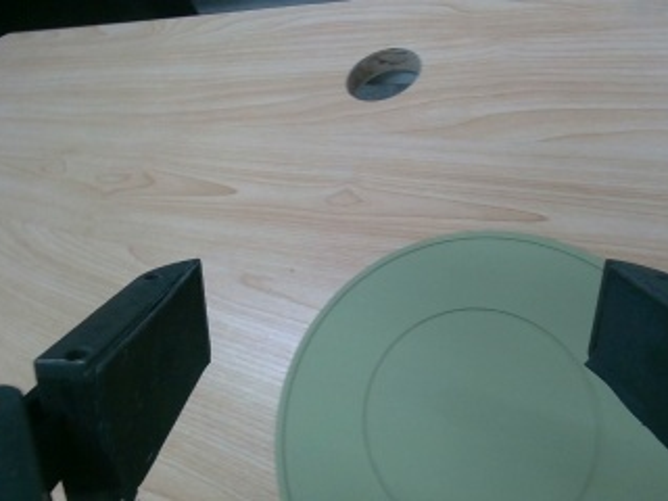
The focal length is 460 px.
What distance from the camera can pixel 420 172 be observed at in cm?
23.9

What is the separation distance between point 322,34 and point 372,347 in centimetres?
25.2

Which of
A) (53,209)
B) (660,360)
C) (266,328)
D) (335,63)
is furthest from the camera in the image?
(53,209)

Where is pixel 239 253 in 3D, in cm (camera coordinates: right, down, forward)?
(-5.2, 0.2, 25.4)

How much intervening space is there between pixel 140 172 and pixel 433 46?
0.22m

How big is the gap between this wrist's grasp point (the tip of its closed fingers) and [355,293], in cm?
9.7

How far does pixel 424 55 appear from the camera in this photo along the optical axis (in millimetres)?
286

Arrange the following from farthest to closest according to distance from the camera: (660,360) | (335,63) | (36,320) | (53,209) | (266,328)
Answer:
(53,209)
(335,63)
(36,320)
(266,328)
(660,360)

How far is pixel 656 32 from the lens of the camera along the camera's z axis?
0.23 metres

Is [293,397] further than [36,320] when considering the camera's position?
No

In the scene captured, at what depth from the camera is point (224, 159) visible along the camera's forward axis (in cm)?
30.1

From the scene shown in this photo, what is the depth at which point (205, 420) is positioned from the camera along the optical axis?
0.21 m

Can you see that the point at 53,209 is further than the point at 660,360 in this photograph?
Yes

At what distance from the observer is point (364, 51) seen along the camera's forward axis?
12.24 inches

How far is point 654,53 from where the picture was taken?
22.5 centimetres

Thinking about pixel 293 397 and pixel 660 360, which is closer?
pixel 660 360

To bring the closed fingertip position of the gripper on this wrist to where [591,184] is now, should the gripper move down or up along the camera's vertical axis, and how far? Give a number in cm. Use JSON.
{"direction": "up", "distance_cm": 3.7}

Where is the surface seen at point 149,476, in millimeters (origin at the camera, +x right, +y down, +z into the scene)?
(-81, 99, 203)

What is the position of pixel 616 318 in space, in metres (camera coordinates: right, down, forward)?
(0.054, 0.013, 0.083)

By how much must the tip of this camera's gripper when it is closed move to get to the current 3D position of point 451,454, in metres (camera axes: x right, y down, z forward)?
(0.027, 0.067, 0.048)

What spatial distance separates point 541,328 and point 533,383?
22 millimetres

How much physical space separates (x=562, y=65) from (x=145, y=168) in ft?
0.91

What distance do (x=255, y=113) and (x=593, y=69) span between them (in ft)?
0.69

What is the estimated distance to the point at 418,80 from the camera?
276mm

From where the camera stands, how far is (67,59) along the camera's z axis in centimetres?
47.2

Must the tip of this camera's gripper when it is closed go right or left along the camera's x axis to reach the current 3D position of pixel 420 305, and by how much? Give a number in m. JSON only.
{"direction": "right", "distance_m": 0.022}

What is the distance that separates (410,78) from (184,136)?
0.16 m
